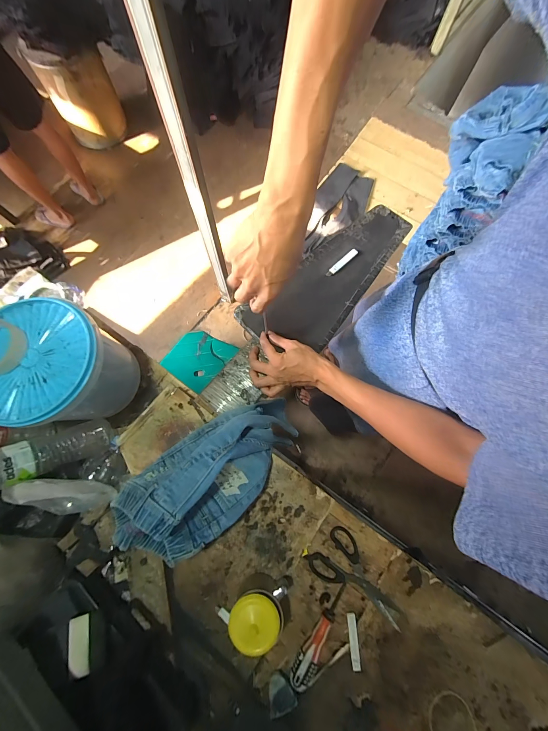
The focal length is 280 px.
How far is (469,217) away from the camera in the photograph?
832mm

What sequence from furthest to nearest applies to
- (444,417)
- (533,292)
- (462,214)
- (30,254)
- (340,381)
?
1. (30,254)
2. (462,214)
3. (340,381)
4. (444,417)
5. (533,292)

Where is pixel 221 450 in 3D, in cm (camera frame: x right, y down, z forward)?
(-8.6, 13.9, 46.3)

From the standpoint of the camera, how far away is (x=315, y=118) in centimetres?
24.8

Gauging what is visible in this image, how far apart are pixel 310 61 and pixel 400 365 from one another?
383 millimetres

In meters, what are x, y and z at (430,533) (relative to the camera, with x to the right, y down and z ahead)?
(0.701, 0.750, 1.258)

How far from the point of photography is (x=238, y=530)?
22.01 inches

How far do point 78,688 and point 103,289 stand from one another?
1724 mm

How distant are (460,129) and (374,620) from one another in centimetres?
123.3

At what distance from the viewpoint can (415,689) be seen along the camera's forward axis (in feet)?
1.635

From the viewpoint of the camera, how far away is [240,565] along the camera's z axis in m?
0.546

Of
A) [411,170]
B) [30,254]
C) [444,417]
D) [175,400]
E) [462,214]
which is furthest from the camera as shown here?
[411,170]

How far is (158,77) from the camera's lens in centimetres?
62.2

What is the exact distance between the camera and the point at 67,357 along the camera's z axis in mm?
431

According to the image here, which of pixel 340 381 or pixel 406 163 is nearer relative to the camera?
pixel 340 381

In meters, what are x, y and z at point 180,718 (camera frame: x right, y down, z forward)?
(-0.151, 0.567, 0.453)

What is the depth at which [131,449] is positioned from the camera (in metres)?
0.533

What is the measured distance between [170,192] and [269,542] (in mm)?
2146

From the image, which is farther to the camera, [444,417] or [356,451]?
[356,451]

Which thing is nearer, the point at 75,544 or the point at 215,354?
the point at 75,544

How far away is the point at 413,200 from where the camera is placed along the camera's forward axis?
6.398 ft

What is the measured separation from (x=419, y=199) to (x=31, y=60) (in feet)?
8.177

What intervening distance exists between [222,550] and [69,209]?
2332mm
